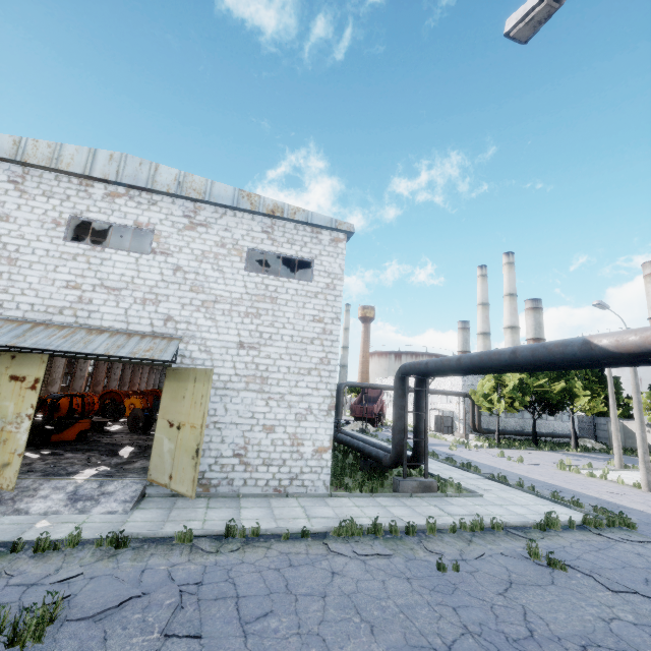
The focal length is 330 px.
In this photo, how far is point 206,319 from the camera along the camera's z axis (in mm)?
12609

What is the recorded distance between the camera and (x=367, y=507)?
11414 mm

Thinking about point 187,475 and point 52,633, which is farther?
point 187,475

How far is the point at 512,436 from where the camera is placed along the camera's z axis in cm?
4141

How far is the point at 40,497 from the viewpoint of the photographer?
30.9 feet

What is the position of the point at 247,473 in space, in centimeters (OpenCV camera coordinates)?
(-287, 546, 1201)

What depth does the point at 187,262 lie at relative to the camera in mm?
12805

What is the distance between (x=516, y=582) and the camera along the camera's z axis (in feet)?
23.6

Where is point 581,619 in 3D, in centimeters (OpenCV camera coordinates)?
(475, 546, 604)

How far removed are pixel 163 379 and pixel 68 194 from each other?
54972 millimetres

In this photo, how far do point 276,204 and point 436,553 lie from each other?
43.6 ft

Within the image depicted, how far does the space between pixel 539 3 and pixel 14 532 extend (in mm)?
14770

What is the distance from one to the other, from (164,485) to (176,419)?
2064 mm

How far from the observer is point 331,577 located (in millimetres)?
6809

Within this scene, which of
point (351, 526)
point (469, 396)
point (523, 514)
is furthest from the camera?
point (469, 396)

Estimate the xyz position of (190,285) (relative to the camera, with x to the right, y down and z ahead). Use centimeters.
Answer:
(-525, -157, 1269)

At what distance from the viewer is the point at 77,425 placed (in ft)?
53.7

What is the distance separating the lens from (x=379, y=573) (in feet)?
23.4

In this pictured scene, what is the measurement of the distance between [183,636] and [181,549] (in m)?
2.89

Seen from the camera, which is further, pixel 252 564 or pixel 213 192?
pixel 213 192

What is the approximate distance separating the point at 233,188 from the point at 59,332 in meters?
8.21

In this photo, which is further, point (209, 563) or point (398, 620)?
point (209, 563)

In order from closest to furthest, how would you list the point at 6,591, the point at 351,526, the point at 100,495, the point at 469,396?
the point at 6,591 → the point at 351,526 → the point at 100,495 → the point at 469,396
